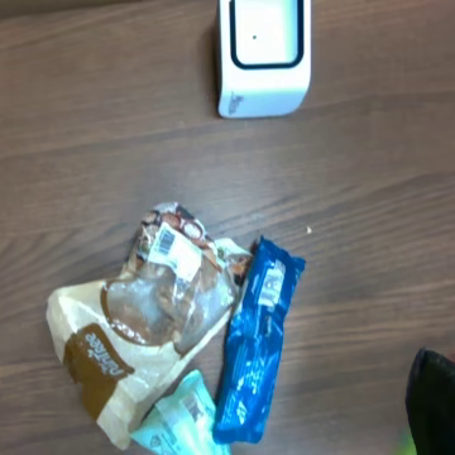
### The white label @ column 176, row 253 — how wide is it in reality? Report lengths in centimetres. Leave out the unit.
3.3

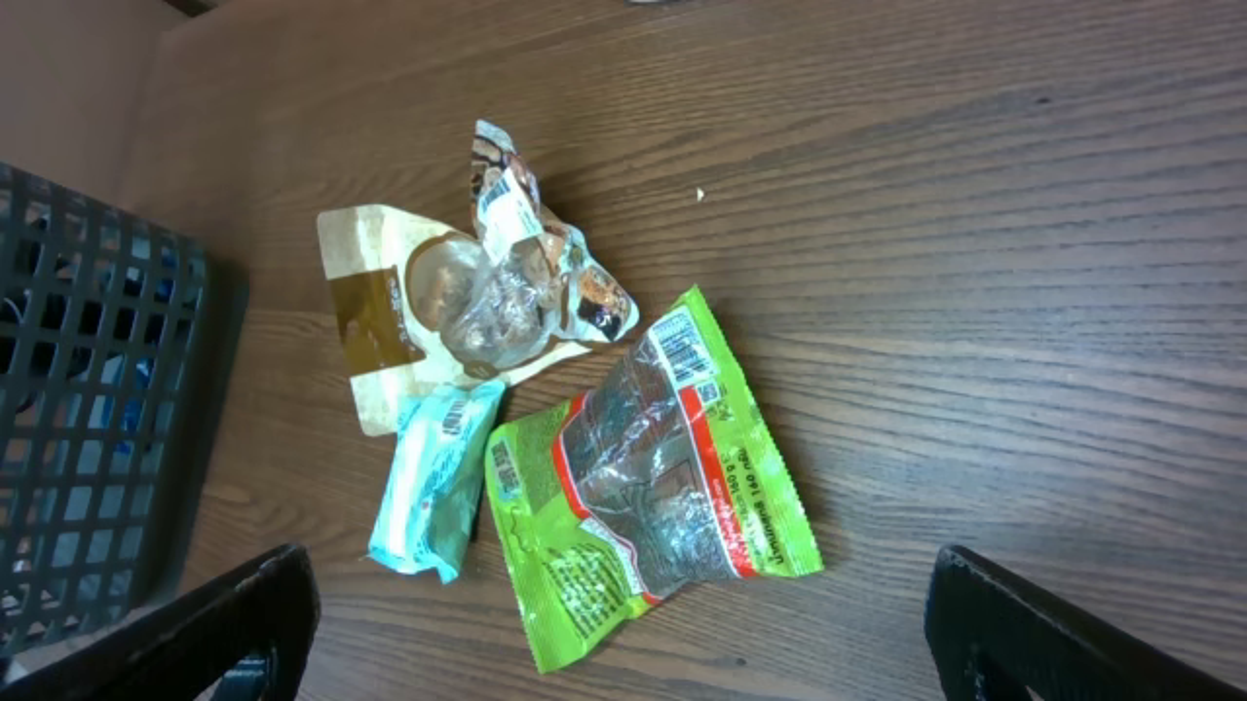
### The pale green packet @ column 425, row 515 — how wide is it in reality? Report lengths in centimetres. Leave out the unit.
5.5

